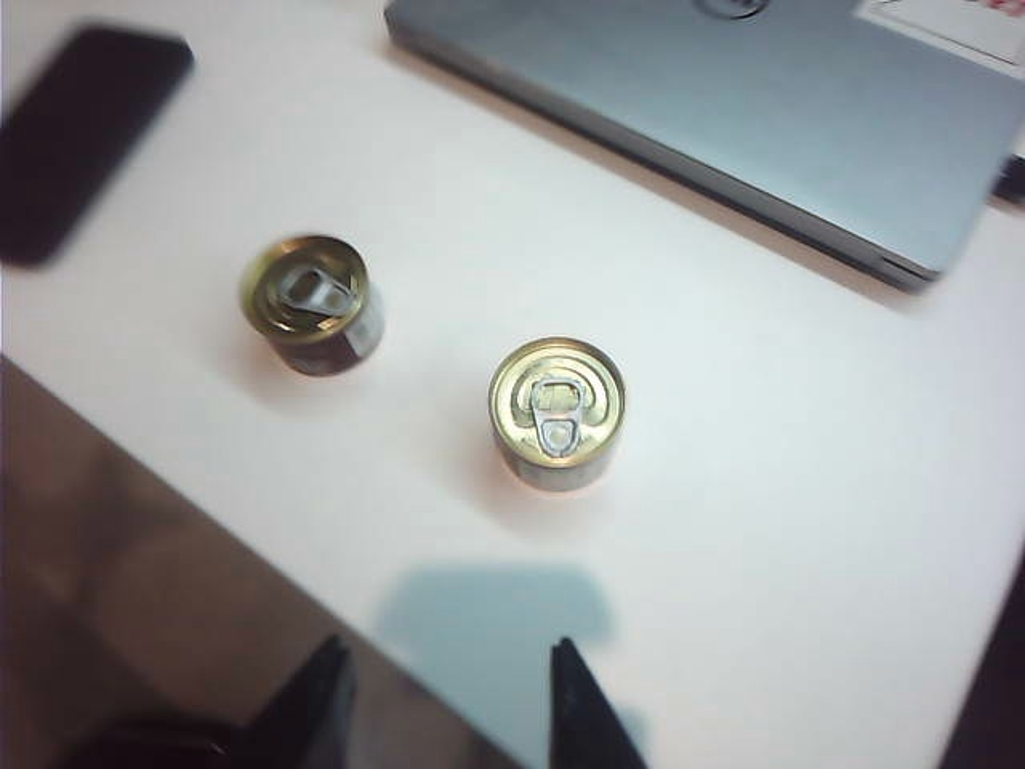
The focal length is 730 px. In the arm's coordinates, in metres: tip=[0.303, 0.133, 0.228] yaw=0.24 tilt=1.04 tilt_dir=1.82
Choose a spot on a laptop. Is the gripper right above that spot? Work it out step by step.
Laptop: at (838, 127)
Where the gripper would land: (509, 732)
Gap right in the image: about 0.155 m
Gap up in the image: about 0.272 m
Image right, in the arm's axes = (cos(yaw), sin(yaw)) = (cos(0.24), sin(0.24)) = (0.971, 0.238)
Image up, in the arm's axes = (-sin(yaw), cos(yaw)) = (-0.238, 0.971)
Move = gap right * image right + gap up * image up = 0.155 * (0.971, 0.238) + 0.272 * (-0.238, 0.971) = (0.086, 0.301) m
Goal = tip + move = (0.303, 0.133) + (0.086, 0.301) = (0.389, 0.434) m
Distance to move = sqrt(0.086^2 + 0.301^2) = 0.313 m
Lined up (within 0.02 m)? 0.313 >= 0.02, so no
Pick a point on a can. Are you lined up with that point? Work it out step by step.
Can: at (556, 393)
Where the gripper would land: (509, 732)
Gap right in the image: about 0.016 m
Gap up in the image: about 0.121 m
Image right, in the arm's axes = (cos(yaw), sin(yaw)) = (cos(0.24), sin(0.24)) = (0.971, 0.238)
Image up, in the arm's axes = (-sin(yaw), cos(yaw)) = (-0.238, 0.971)
Move = gap right * image right + gap up * image up = 0.016 * (0.971, 0.238) + 0.121 * (-0.238, 0.971) = (-0.013, 0.121) m
Goal = tip + move = (0.303, 0.133) + (-0.013, 0.121) = (0.290, 0.254) m
Distance to move = sqrt((-0.013)^2 + 0.121^2) = 0.122 m
Lined up (within 0.02 m)? 0.122 >= 0.02, so no
